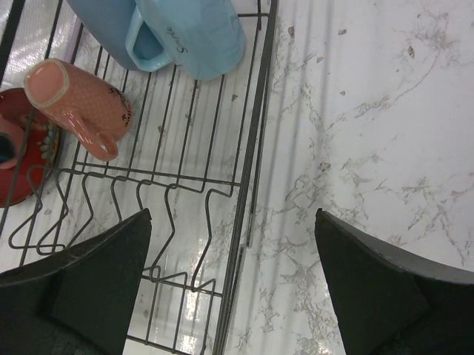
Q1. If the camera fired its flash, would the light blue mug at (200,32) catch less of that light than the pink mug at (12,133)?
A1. no

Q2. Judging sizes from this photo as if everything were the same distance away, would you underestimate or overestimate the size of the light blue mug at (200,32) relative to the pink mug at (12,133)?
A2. overestimate

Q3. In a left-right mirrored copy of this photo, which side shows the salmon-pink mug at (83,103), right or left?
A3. right

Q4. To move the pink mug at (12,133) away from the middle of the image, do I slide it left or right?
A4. left

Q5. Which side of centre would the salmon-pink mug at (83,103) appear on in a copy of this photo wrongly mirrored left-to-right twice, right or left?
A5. left

